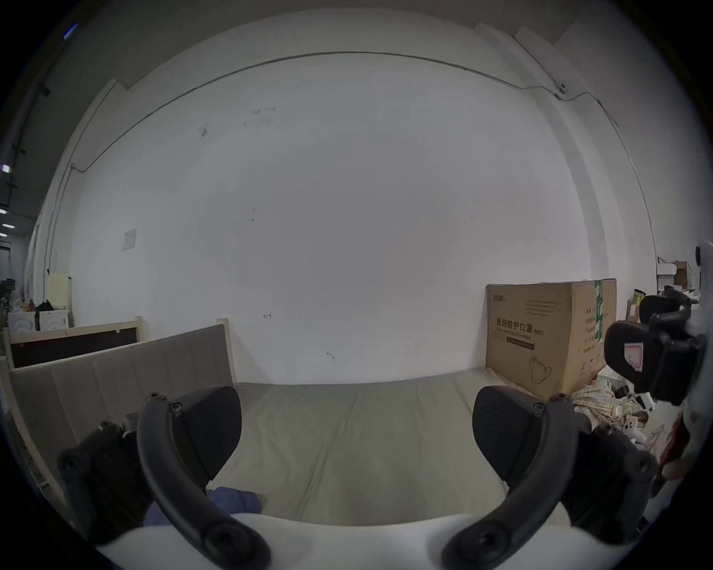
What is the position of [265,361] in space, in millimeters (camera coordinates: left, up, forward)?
(507, -419, 1058)

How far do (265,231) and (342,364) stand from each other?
0.837 metres

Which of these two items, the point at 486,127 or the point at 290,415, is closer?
the point at 290,415

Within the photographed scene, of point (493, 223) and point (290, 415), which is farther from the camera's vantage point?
point (493, 223)

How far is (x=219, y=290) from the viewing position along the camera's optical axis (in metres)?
1.061

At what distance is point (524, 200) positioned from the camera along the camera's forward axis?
108.7 centimetres

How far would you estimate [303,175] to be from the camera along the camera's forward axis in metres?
1.083

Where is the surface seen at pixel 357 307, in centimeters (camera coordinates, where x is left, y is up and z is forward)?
(-0.1, -10.9, 107.2)

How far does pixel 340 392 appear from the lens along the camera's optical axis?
3.138ft

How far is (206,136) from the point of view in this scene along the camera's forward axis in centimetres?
107.9

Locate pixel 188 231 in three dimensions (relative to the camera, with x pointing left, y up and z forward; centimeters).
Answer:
(110.5, 36.1, 106.5)

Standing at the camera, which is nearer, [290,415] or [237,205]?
[290,415]

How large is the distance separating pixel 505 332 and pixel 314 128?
5.410 ft

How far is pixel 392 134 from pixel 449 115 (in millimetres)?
526

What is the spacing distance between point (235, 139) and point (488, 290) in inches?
76.12

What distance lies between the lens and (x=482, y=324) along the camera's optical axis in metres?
1.084

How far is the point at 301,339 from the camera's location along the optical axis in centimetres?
106.5

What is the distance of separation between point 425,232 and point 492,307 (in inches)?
22.89

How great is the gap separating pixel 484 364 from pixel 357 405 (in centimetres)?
82.0

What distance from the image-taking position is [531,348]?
27.97 inches

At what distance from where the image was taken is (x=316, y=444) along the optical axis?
558mm
